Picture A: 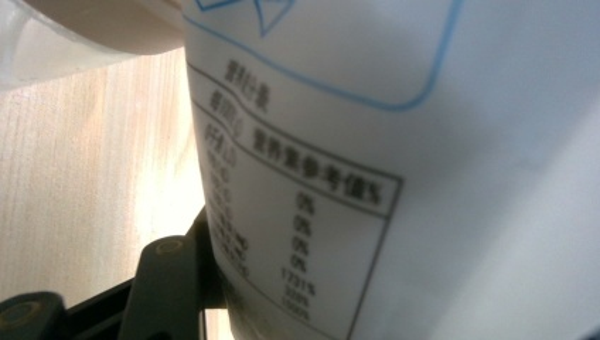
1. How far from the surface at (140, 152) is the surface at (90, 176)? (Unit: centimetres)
3.4 cm
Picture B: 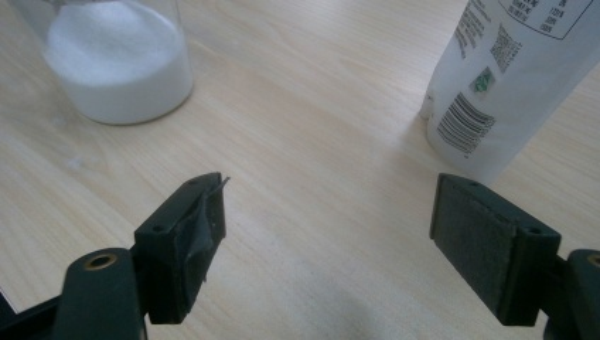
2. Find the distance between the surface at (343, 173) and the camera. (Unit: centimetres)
18.2 cm
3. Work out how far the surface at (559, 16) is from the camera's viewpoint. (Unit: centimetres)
11.7 cm
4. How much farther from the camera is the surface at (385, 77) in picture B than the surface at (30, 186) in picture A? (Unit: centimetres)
13.8 cm
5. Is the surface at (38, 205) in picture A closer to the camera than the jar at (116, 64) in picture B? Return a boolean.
true
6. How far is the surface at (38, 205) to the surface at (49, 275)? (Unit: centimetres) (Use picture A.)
2.7 cm
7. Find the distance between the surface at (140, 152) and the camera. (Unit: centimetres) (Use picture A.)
16.7 cm
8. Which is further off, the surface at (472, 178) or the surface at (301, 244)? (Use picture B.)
the surface at (472, 178)
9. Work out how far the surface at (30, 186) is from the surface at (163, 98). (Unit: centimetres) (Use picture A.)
9.2 cm
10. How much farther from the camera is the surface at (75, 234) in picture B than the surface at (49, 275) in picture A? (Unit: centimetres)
2.9 cm
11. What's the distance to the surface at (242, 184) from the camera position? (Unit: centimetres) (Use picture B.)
17.1 cm
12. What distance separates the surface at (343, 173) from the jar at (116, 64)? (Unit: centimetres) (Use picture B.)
14.0 cm
